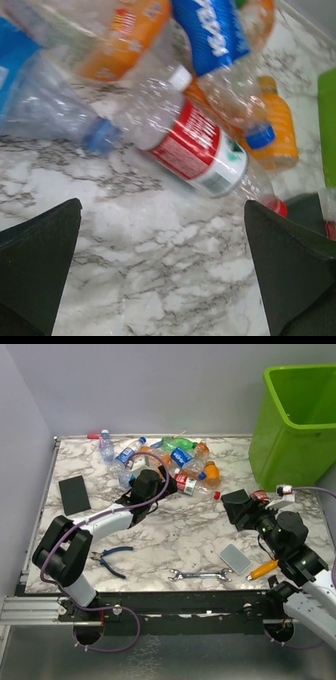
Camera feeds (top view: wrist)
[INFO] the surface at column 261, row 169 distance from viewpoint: 29.4 cm
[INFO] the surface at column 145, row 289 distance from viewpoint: 26.2 cm
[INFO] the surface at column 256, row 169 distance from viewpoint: 28.7 cm
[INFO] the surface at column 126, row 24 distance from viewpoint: 21.0 cm
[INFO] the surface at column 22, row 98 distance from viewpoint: 19.1 cm
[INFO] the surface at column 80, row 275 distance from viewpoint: 23.3 cm
